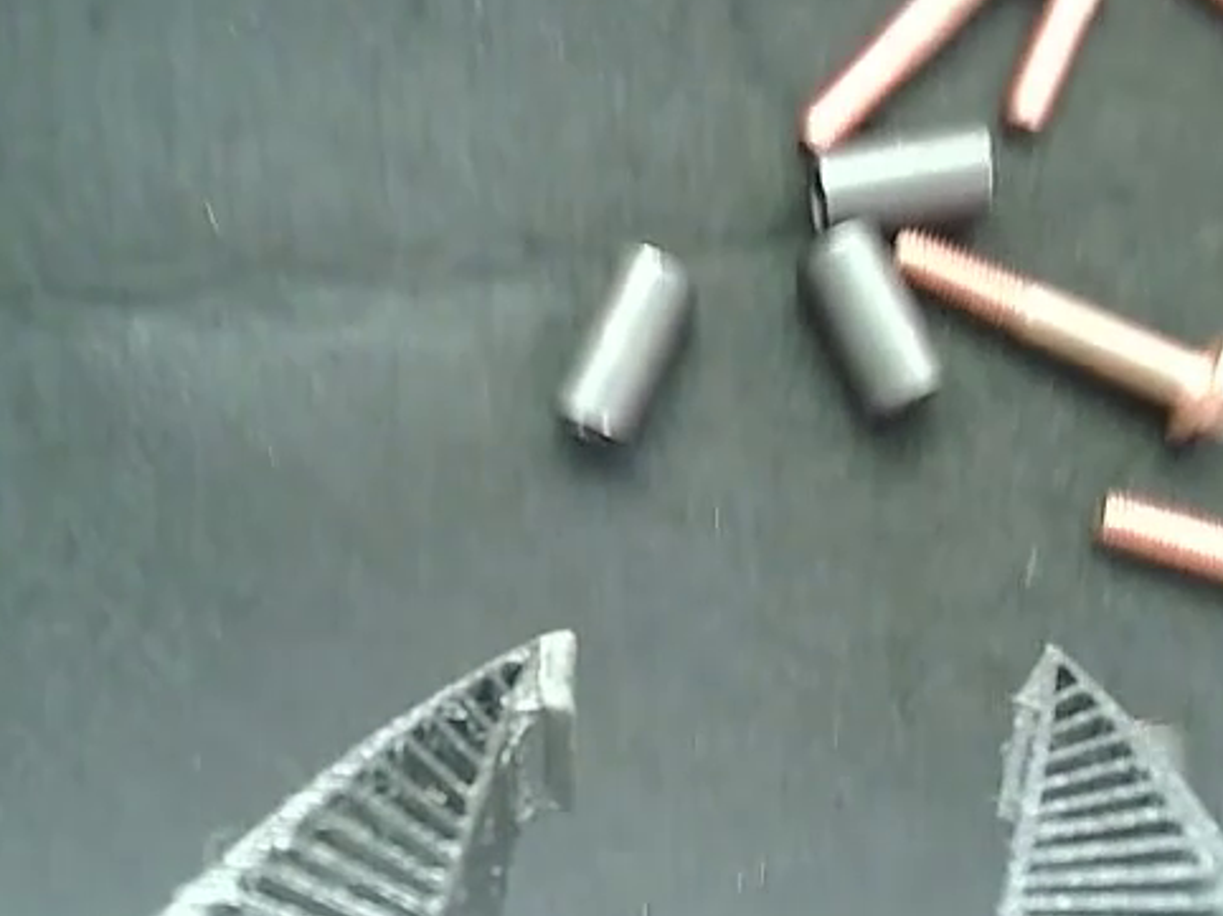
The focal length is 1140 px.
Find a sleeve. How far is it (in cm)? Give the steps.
Position in the image: (625, 338)
Endpoints: (586, 327), (668, 367)
Apparent size = sqrt((668 - 586)^2 + (367 - 327)^2) = 91 px
True size: about 1.7 cm
Distance = focal length * true size / apparent size = 1140 * 1.7 / 91 = 21.3 cm
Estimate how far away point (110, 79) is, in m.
0.232
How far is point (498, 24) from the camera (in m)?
0.233
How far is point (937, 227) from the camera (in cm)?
22.3
